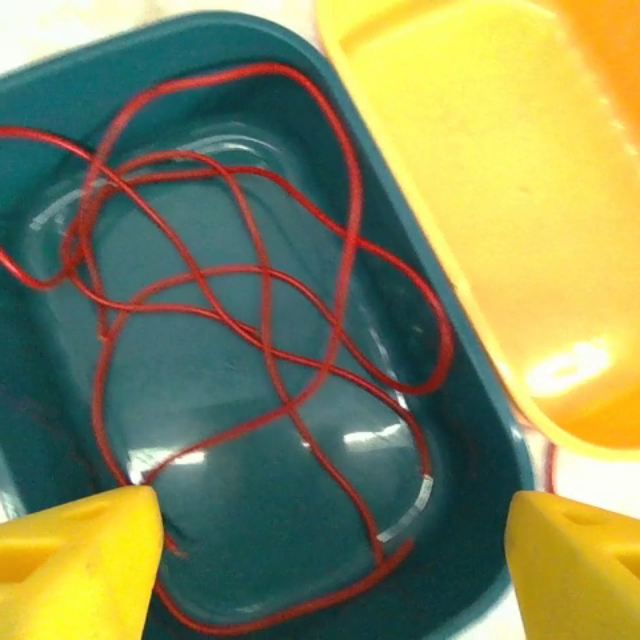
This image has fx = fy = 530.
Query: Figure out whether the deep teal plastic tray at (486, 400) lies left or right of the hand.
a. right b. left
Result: a
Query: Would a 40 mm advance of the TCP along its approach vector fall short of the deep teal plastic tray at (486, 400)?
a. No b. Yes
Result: b
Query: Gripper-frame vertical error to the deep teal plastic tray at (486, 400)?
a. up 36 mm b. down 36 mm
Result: b
